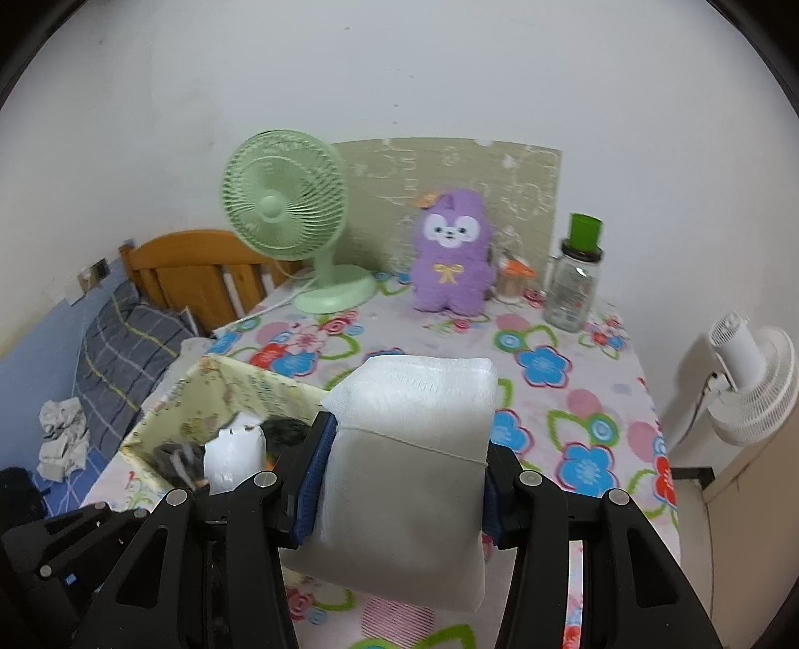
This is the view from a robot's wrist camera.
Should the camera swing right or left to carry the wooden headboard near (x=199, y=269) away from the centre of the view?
right
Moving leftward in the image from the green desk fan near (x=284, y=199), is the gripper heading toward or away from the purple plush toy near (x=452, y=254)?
away from
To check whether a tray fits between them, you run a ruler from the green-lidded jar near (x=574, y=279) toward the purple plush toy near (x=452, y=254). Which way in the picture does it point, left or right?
left
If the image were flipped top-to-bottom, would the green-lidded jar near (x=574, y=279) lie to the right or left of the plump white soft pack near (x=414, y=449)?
right
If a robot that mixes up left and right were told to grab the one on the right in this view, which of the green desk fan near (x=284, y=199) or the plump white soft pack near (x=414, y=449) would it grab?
the green desk fan
